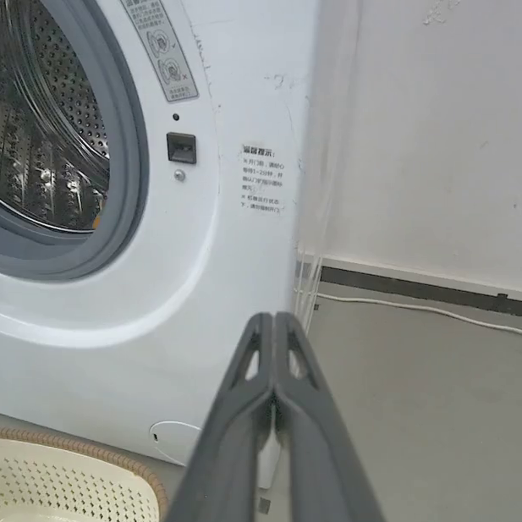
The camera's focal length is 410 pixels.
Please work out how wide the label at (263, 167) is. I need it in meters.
0.032 m

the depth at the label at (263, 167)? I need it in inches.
11.5 in

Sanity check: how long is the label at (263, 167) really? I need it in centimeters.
4.5 cm

